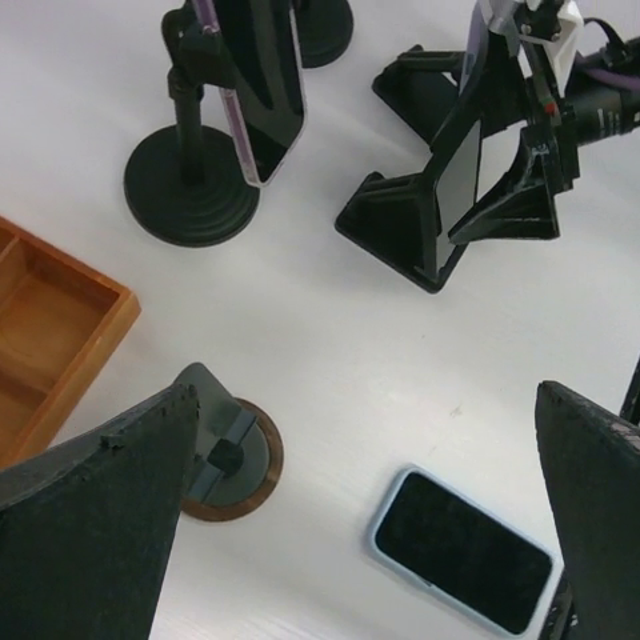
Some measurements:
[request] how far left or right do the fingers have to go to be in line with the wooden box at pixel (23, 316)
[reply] 26.0 cm left
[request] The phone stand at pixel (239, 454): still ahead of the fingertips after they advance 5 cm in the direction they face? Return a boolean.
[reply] true
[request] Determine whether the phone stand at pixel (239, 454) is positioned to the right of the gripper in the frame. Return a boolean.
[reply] false
